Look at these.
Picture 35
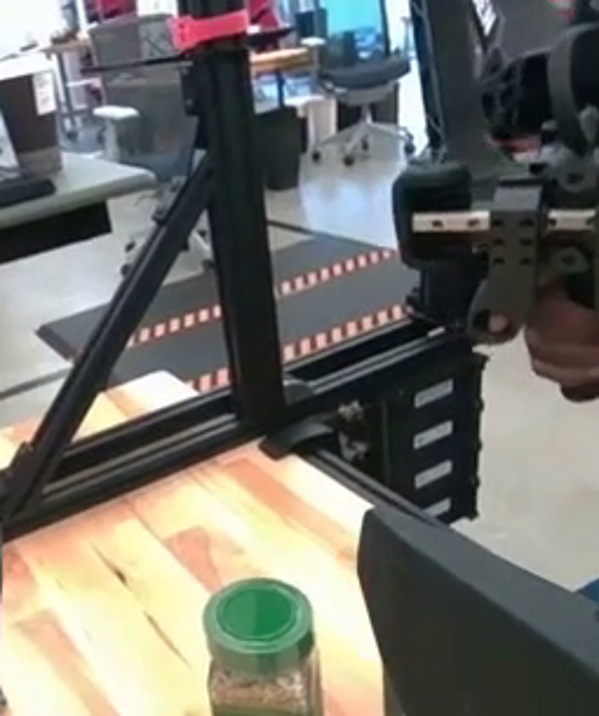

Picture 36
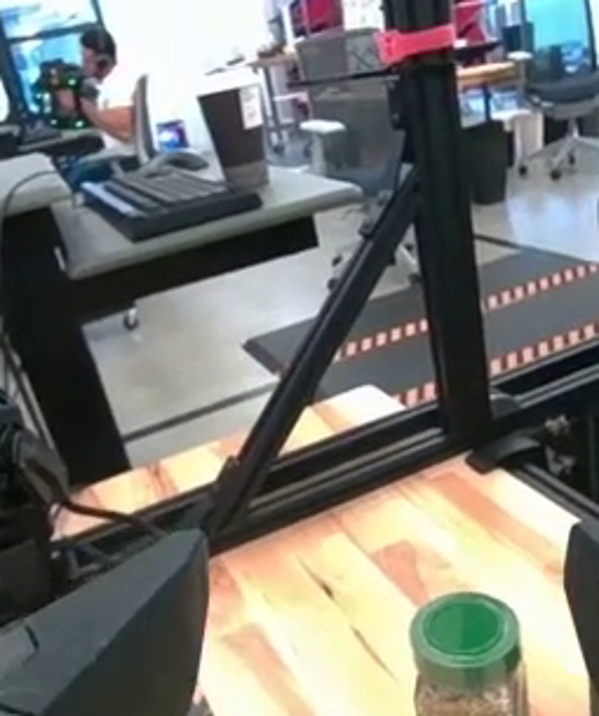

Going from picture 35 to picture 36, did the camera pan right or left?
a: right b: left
b
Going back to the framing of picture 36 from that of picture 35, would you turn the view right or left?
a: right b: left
b
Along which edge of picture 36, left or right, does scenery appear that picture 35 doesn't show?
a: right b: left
b
